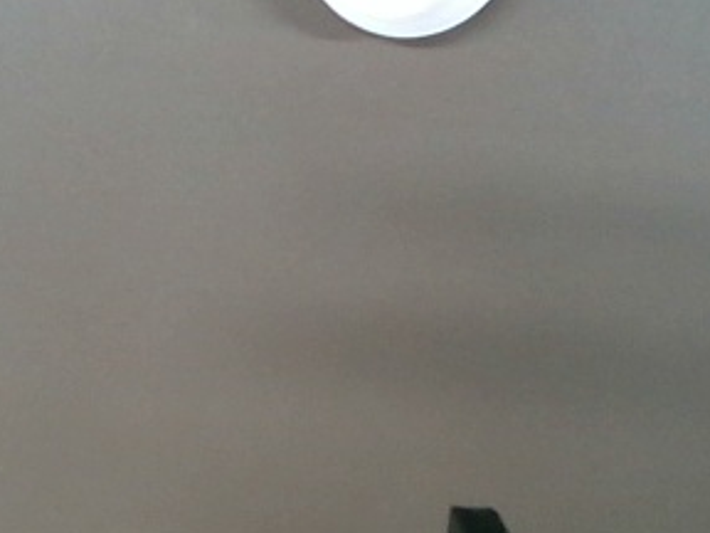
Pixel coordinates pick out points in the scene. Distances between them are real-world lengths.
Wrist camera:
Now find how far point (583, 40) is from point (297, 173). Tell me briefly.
About 18.8 centimeters, straight-line.
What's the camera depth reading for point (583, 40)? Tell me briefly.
Estimated at 58.3 centimeters.
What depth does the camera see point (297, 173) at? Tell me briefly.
Roughly 58.1 centimeters.
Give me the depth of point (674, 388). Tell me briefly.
It's about 63.4 centimeters away.
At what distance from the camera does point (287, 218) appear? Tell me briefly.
Around 58.6 centimeters.
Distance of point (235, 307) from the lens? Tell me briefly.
59.5 centimeters or so.
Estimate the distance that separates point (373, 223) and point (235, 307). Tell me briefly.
It comes to 10.0 centimeters.
